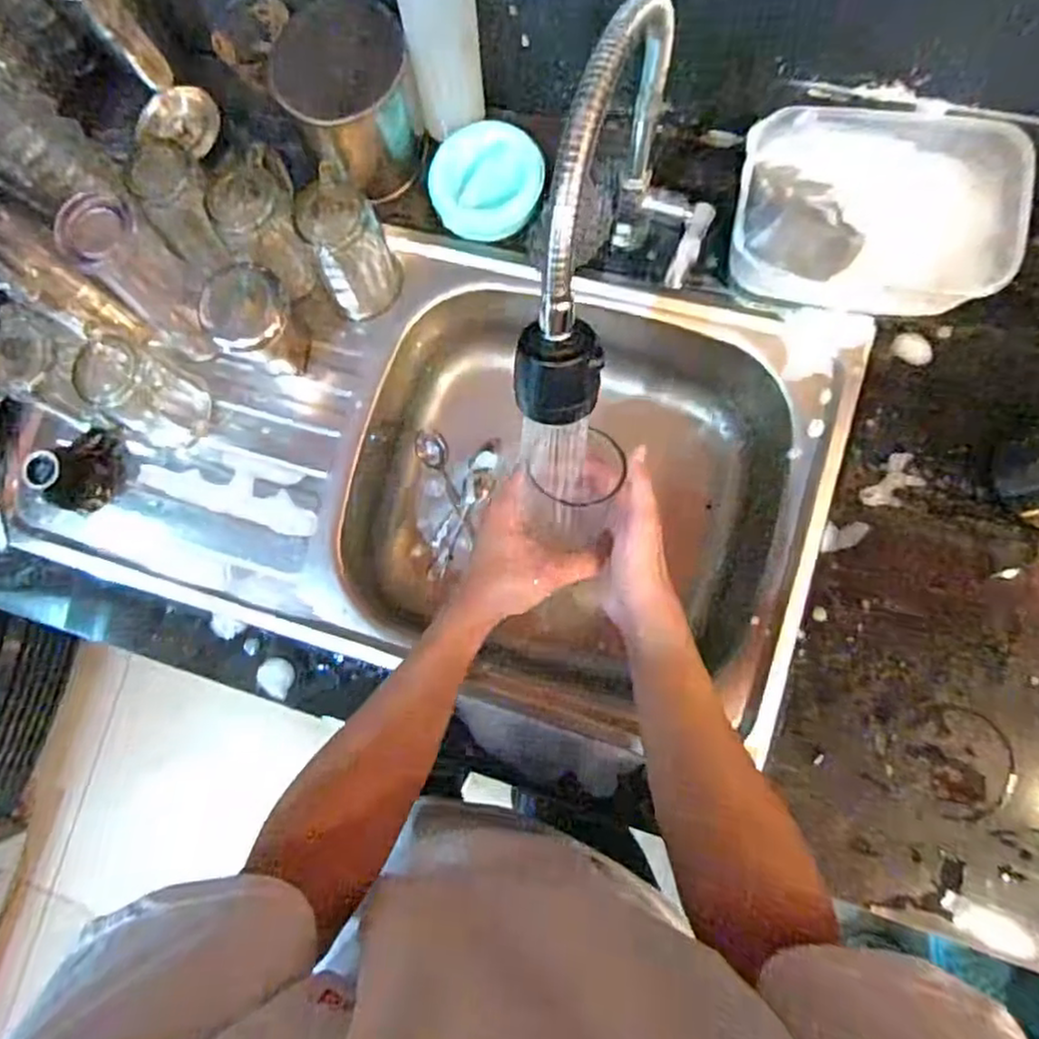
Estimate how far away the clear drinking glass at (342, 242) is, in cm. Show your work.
Edge pixels: (320, 165), (391, 305)
Real size ≈ 13.9 cm
Apparent size = sqrt((391 - 320)^2 + (305 - 165)^2) = 157 px
Focal length ≈ 710 px
Depth = focal length * real size / apparent size = 710 * 13.9 / 157 = 62.9 cm
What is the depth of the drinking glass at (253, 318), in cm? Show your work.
Edge pixels: (253, 264), (253, 360)
Real size ≈ 8.7 cm
Apparent size = 360 - 264 = 96 px
Depth = focal length * real size / apparent size = 710 * 8.7 / 96 = 64.3 cm
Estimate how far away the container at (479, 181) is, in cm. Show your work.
Edge pixels: (485, 119), (485, 243)
Real size ≈ 11.4 cm
Apparent size = 243 - 119 = 124 px
Depth = focal length * real size / apparent size = 710 * 11.4 / 124 = 65.3 cm
